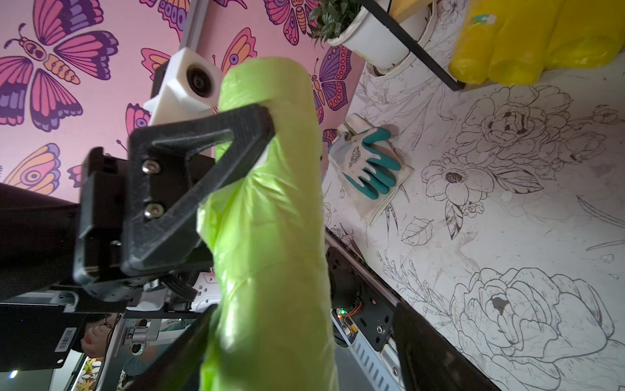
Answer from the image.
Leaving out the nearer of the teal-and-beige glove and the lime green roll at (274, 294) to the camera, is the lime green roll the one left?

no

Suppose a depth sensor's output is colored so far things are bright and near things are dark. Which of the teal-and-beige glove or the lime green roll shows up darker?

the lime green roll

